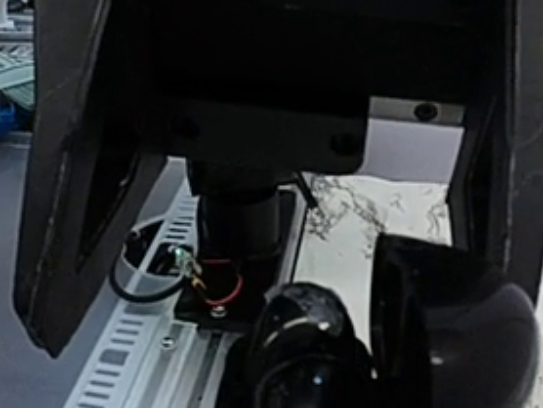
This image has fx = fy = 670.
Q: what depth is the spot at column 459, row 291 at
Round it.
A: 8 centimeters.
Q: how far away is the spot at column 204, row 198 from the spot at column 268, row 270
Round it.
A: 8 centimeters.
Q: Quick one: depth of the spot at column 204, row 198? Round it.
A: 53 centimeters.
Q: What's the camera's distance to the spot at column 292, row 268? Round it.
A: 56 centimeters.
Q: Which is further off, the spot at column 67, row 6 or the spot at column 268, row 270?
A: The spot at column 268, row 270.
